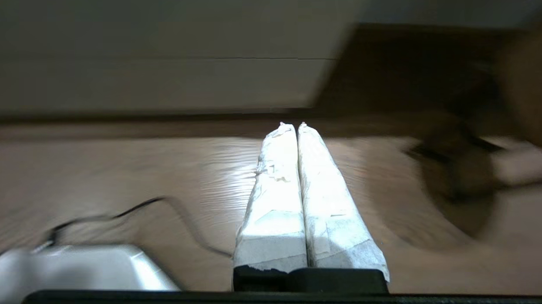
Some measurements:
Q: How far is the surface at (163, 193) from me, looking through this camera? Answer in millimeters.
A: The camera sees the surface at (163, 193) at a depth of 839 mm.
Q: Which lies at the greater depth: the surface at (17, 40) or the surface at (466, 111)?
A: Looking at the surface at (17, 40) and the surface at (466, 111), the one further back is the surface at (466, 111).
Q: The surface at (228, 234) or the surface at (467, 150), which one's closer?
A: Comparing the surface at (467, 150) and the surface at (228, 234), the smaller distance from the camera belongs to the surface at (228, 234).
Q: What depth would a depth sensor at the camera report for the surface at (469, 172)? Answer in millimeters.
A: The range from the camera to the surface at (469, 172) is 975 mm.
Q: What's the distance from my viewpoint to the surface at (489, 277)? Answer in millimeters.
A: From the viewpoint of this photo, the surface at (489, 277) is 894 mm away.
